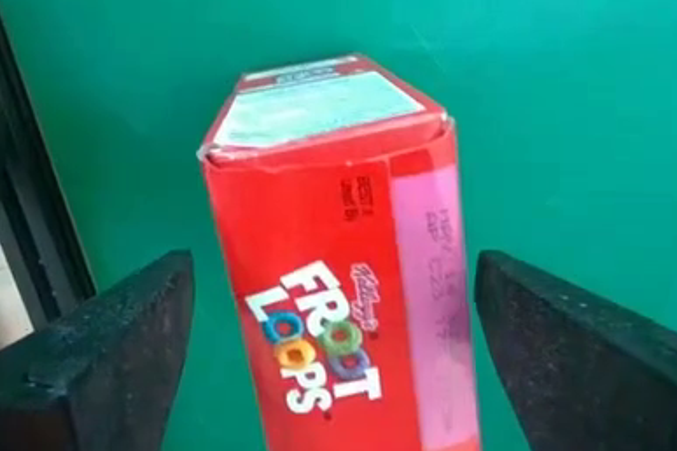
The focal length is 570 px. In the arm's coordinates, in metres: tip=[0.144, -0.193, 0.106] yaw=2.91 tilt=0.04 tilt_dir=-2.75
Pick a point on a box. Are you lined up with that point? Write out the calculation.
Box: at (328, 159)
Where the gripper would land: (337, 273)
Offset right in the image ≈ -0.003 m
Offset up in the image ≈ 0.025 m
Image right, in the arm's axes = (cos(yaw), sin(yaw)) = (cos(2.91), sin(2.91)) = (-0.973, 0.230)
Image up, in the arm's axes = (-sin(yaw), cos(yaw)) = (-0.230, -0.973)
Move = offset right × image right + offset up × image up = -0.003 × (-0.973, 0.230) + 0.025 × (-0.230, -0.973) = (-0.003, -0.025) m
Target = tip + move = (0.144, -0.193) + (-0.003, -0.025) = (0.141, -0.218) m
Distance to move = √((-0.003)² + (-0.025)²) = 0.025 m
Lined up (within 0.02 m)? 0.025 ≥ 0.02, so no
